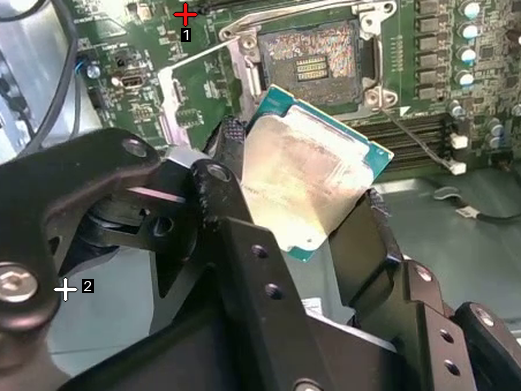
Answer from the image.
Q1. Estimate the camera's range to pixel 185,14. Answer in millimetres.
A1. I'd say 267 mm.

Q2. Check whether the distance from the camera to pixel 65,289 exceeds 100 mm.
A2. yes

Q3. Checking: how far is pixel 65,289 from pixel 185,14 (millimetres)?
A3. 187 mm

